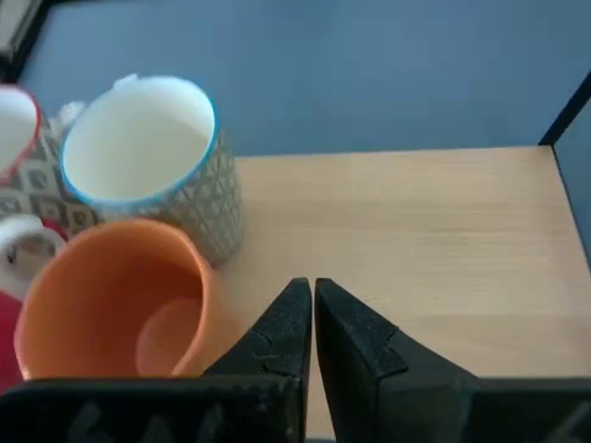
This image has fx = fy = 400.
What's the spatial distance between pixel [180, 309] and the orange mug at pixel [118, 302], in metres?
roughly 0.042 m
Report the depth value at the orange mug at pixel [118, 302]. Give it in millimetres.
Somewhere near 214 mm.
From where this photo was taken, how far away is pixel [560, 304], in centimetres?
23.6 cm from the camera.
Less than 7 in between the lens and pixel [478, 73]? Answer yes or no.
No.
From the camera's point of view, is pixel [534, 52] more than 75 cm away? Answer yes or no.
No.
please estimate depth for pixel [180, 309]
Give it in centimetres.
That's 24.7 cm.
